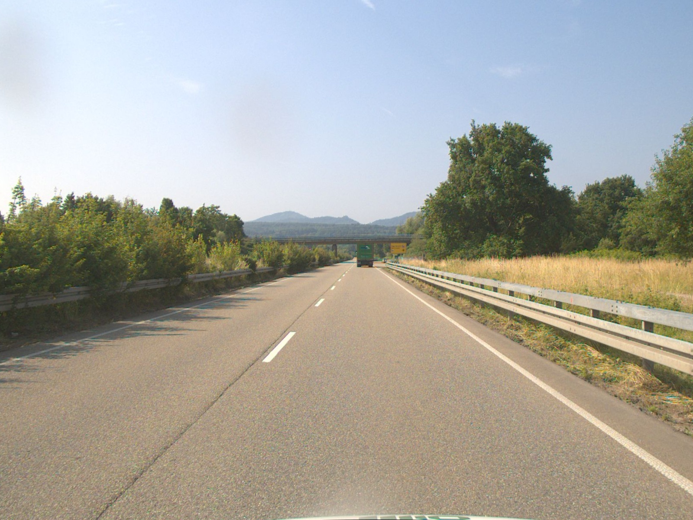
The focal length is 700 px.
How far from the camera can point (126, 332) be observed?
14825 mm

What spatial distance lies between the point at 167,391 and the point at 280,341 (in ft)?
16.1

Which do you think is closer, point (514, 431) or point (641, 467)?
point (641, 467)

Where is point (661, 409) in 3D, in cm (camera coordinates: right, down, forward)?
(326, 148, 711)

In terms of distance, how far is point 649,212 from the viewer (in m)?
30.4

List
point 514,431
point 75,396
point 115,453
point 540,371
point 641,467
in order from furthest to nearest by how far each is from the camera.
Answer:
point 540,371
point 75,396
point 514,431
point 115,453
point 641,467

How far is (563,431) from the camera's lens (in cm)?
624

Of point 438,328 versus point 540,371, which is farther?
point 438,328

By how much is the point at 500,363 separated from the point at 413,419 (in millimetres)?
3908

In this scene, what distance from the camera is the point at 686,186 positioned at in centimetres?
3005

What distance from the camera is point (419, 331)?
15.1 meters

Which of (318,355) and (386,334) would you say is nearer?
(318,355)

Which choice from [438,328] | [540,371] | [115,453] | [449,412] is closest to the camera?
[115,453]

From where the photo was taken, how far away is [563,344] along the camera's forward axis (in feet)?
40.5

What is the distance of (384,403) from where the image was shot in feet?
24.6

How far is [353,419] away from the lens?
6789 millimetres

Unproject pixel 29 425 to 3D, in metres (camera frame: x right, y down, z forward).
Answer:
(-2.94, 1.47, 6.65)

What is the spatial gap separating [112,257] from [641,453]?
15362 mm

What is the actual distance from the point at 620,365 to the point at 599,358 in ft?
2.69

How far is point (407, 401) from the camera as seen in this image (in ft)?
25.4

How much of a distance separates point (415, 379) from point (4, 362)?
20.1ft

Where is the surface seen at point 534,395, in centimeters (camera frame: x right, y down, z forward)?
(216, 149, 797)

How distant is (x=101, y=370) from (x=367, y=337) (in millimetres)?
5580
